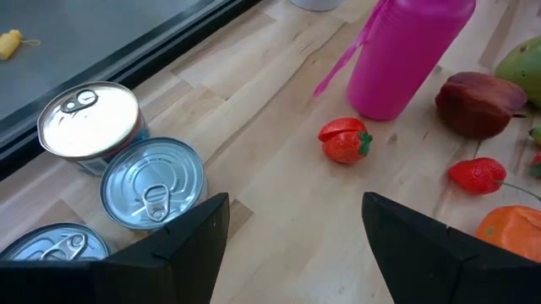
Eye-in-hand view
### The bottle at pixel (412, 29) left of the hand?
No

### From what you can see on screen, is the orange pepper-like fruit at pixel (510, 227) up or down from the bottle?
Down

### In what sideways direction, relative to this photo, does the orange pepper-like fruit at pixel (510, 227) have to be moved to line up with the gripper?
Left

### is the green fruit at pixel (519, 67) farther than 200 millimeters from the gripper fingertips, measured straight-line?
Yes

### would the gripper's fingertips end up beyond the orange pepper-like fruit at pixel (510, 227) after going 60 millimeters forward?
No

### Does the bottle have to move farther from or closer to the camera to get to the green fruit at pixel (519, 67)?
Farther

